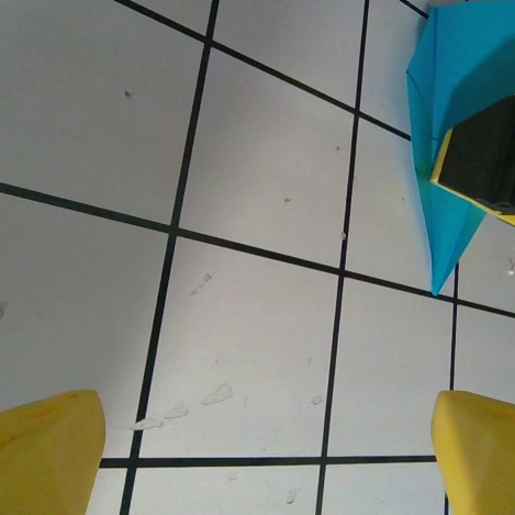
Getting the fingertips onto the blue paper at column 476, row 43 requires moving 135 millimeters to the right, 71 millimeters up and 238 millimeters forward.
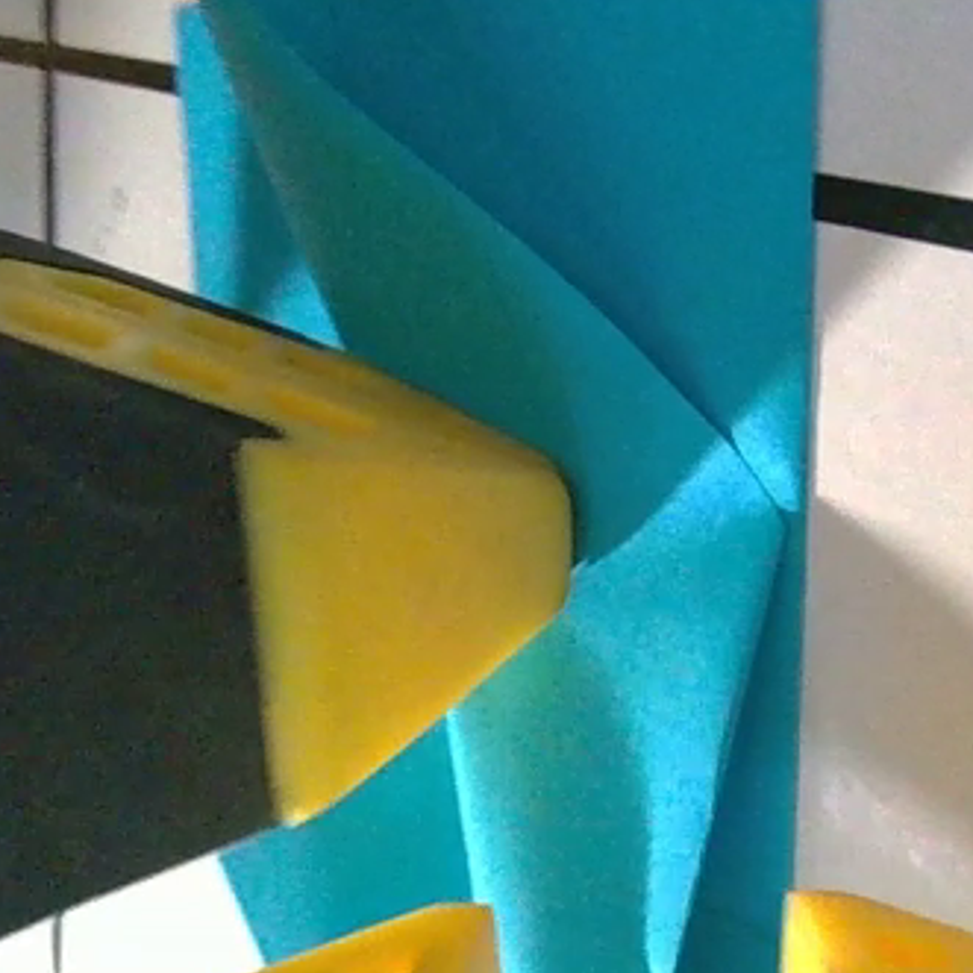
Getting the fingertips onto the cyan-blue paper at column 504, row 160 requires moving 13 millimeters to the left, 53 millimeters up and 58 millimeters forward.
